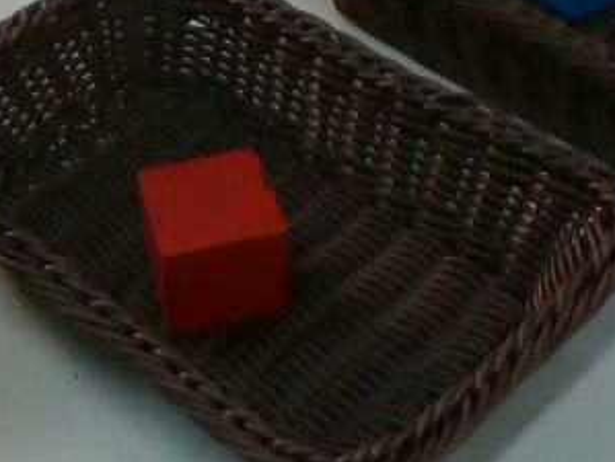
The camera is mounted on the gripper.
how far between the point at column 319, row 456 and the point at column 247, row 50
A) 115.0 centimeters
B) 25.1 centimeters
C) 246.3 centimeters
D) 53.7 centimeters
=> B)
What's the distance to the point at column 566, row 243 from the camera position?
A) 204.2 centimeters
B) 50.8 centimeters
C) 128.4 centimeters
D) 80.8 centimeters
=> B)
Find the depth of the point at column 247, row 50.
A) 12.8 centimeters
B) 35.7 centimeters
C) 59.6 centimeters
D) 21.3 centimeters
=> C)
